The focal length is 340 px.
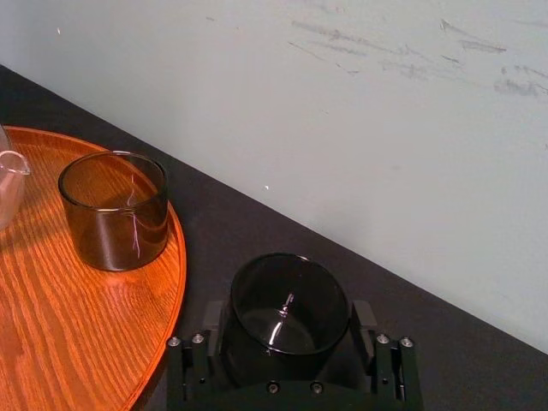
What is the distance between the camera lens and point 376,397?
12.5 cm

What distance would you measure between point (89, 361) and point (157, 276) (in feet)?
0.231

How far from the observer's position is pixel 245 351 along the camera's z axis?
17.2cm

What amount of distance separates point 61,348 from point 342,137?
243 mm

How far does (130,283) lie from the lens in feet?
0.780

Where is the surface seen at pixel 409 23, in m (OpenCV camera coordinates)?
(0.087, -0.122, 0.217)

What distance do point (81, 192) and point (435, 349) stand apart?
28.5 centimetres

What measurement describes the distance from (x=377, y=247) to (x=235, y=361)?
18.1 centimetres

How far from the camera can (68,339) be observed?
0.654 ft

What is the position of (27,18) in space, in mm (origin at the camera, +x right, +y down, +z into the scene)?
(-304, -237, 411)

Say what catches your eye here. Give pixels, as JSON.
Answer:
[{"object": "dark glass", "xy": [288, 300]}]

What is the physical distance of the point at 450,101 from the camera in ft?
0.743

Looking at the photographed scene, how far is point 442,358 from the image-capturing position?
24.7 centimetres

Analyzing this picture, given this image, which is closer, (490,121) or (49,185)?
(490,121)

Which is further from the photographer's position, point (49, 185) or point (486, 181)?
point (49, 185)

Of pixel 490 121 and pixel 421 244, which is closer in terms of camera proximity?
pixel 490 121

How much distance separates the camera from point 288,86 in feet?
0.920

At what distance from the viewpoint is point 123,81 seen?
0.378 metres
